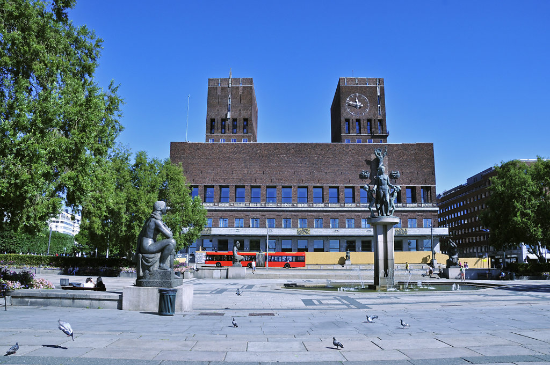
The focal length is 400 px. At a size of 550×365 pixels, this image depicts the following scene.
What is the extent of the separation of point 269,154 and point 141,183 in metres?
40.9

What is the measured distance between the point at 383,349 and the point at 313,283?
23.4 m

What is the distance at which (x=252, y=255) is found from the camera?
62.1 meters

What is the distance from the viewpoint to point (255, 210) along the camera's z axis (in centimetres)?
7394

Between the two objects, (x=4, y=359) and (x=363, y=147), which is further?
(x=363, y=147)

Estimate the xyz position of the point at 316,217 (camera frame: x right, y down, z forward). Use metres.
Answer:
(7.55, 6.37, 73.69)

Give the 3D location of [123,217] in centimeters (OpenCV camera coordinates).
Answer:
(-1346, 313, 3569)

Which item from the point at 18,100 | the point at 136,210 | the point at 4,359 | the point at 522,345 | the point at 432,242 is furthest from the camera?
the point at 432,242

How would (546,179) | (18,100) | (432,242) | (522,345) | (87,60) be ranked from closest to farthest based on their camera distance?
(522,345) < (18,100) < (87,60) < (546,179) < (432,242)

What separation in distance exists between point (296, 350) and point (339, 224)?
218 ft

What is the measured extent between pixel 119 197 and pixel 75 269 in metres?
14.1

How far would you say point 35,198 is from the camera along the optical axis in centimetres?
1617

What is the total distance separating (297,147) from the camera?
255 feet

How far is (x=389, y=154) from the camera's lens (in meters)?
77.1

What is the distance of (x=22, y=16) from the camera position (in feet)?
57.2

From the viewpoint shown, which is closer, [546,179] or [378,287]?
[378,287]

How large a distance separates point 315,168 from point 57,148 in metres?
62.9

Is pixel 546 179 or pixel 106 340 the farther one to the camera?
pixel 546 179

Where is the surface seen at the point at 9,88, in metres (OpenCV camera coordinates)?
(-11.60, -4.09, 17.50)

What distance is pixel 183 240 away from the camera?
4381cm

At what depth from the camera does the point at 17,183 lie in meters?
14.9

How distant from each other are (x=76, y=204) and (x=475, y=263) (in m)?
54.2

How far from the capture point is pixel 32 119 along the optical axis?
15.3m
